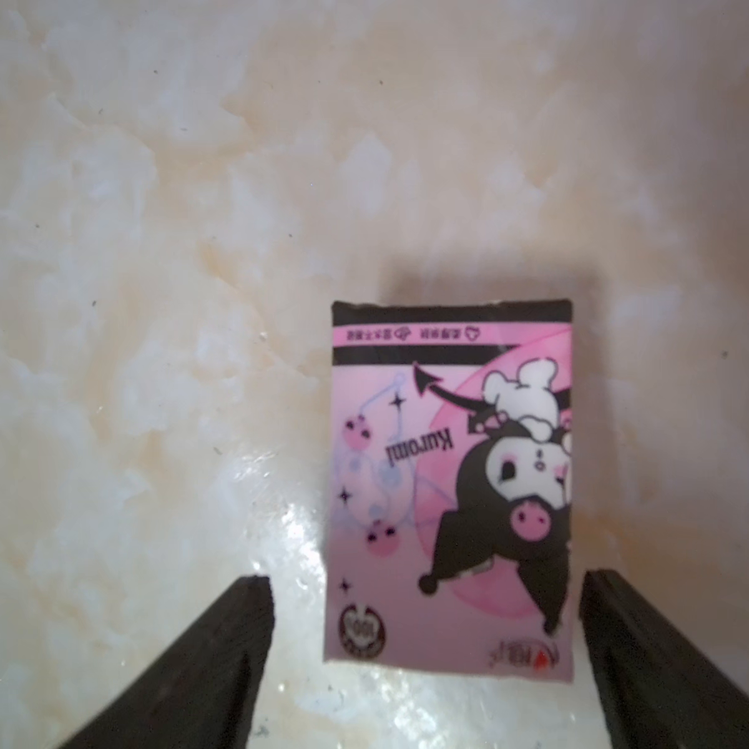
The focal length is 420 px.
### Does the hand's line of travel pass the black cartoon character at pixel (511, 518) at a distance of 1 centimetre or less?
No

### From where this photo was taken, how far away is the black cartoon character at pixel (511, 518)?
Approx. 8.4 centimetres

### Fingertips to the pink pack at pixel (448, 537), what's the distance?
Approx. 2.2 centimetres

